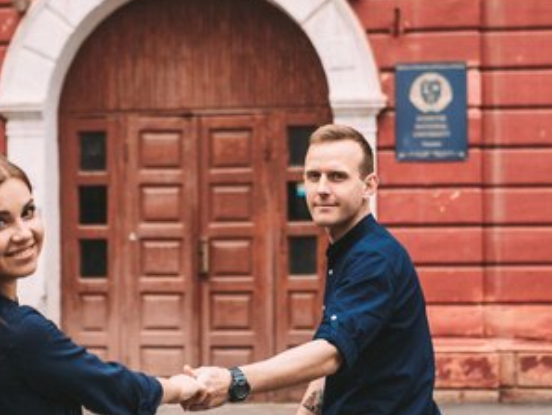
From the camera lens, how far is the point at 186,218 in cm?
1401

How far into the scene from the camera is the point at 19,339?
3067 millimetres

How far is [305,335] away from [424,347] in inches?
389

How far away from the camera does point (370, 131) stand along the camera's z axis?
44.0 ft

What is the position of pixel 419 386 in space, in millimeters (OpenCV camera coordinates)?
(409, 511, 4053)

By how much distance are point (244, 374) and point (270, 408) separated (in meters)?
9.71

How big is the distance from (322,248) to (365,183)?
32.1 ft

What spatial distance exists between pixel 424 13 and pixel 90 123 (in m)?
3.47

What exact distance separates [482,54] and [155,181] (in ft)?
11.1

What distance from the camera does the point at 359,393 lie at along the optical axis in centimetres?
401

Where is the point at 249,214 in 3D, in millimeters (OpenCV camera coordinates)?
(-257, 74, 13941)

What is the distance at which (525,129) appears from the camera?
1340 cm

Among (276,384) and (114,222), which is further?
(114,222)

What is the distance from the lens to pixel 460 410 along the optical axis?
1258 centimetres

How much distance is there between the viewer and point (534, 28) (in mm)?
13441

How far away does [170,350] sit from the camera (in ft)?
46.2

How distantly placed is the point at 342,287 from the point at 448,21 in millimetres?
9735

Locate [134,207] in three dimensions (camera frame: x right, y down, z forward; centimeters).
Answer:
(-141, 0, 1406)

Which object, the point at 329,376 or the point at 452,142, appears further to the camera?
the point at 452,142

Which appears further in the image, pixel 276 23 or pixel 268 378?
pixel 276 23

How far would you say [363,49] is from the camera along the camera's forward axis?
13.4 meters
